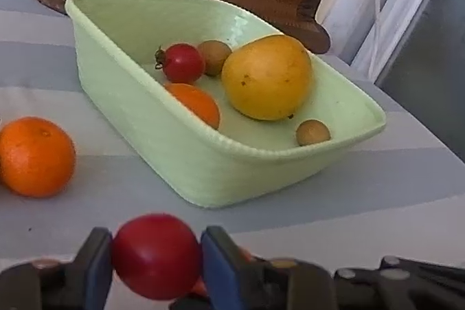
The side of the image the yellow fruit at (x=266, y=77) must move toward to reach the red tomato at (x=156, y=256) is the left.
toward the green basket at (x=207, y=172), the camera-relative depth direction for the cherry tomato at (x=183, y=63): closer
Seen from the camera, the offset of the red tomato at (x=156, y=256) from the cherry tomato at (x=183, y=63) is 1.5 cm to the left, 7.7 cm down and 21.3 cm back.
Vertical direction of the red tomato at (x=156, y=256) from the green basket at (x=207, y=172) in the frame: down
